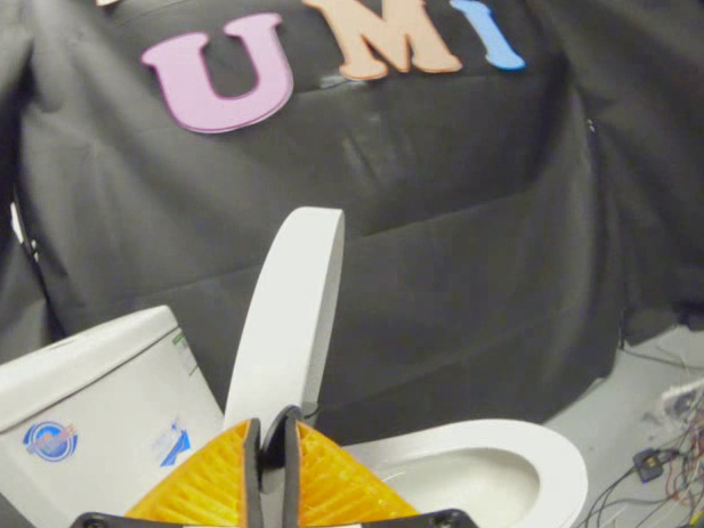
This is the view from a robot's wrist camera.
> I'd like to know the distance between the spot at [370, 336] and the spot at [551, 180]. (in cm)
about 67.2 centimeters
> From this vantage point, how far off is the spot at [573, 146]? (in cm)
about 90.7 centimeters
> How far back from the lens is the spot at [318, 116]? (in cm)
about 69.2 centimeters
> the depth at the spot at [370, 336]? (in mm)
about 740 millimeters
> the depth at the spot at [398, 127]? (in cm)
about 73.7 centimeters
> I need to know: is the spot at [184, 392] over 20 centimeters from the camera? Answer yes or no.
yes
